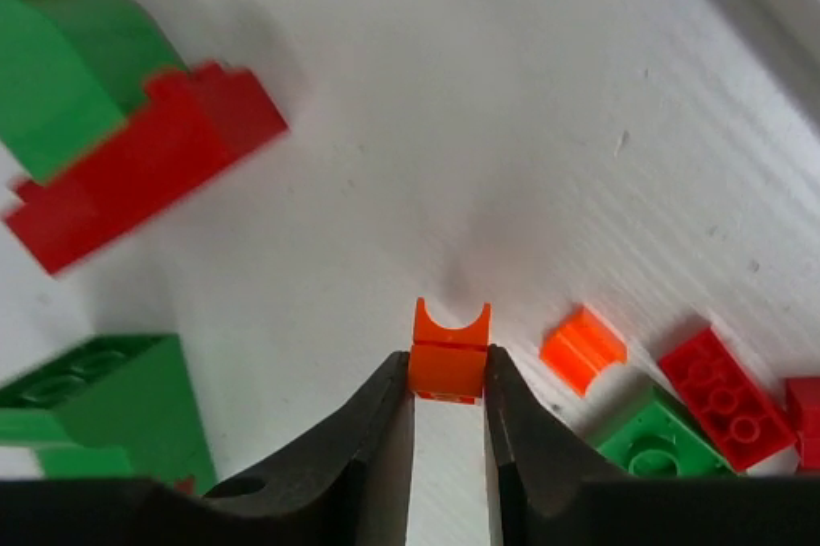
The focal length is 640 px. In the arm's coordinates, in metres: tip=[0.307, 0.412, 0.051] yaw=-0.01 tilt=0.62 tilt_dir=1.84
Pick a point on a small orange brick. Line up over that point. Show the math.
Small orange brick: pixel (449, 347)
Where the gripper would land: (450, 362)
Gap right in the image ≈ 0.002 m
Gap up in the image ≈ 0.007 m
Image right, in the arm's axes = (cos(yaw), sin(yaw)) = (cos(-0.01), sin(-0.01)) = (1.000, -0.010)
Image up, in the arm's axes = (-sin(yaw), cos(yaw)) = (0.010, 1.000)
Move = gap right · image right + gap up · image up = 0.002 · (1.000, -0.010) + 0.007 · (0.010, 1.000) = (0.002, 0.007) m
Target = tip + move = (0.307, 0.412) + (0.002, 0.007) = (0.309, 0.419) m
Length of the move = √(0.002² + 0.007²) = 0.007 m
Already lined up (within 0.02 m)? 0.007 < 0.02, so yes
